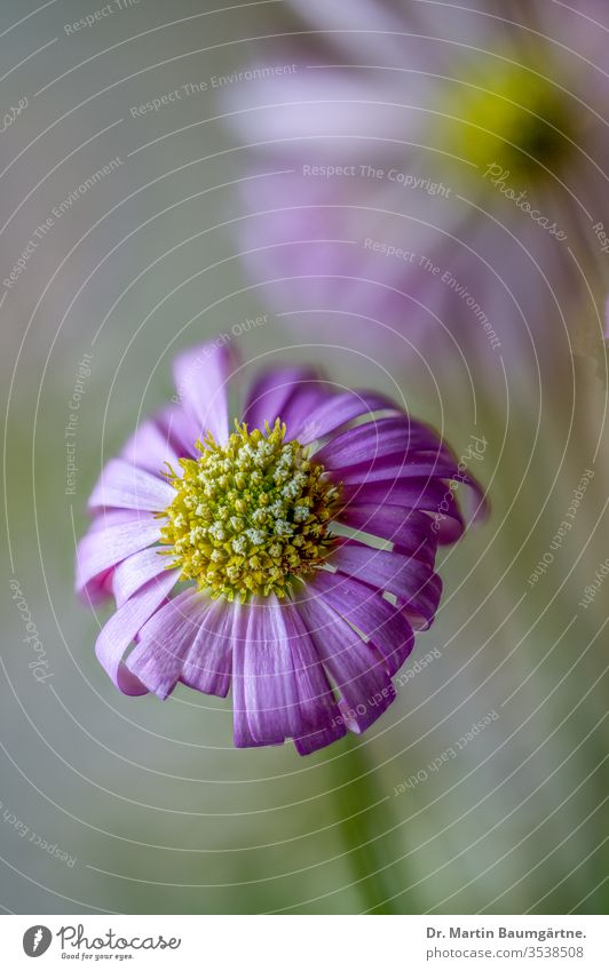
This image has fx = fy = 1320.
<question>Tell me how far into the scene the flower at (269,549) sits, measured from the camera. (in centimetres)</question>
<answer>6.3 cm</answer>
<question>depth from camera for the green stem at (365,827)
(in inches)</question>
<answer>2.9 in</answer>
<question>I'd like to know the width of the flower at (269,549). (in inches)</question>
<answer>0.7 in</answer>
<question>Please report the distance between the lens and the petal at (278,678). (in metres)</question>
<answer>0.062 m</answer>
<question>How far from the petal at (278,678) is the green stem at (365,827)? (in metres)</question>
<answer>0.015 m</answer>
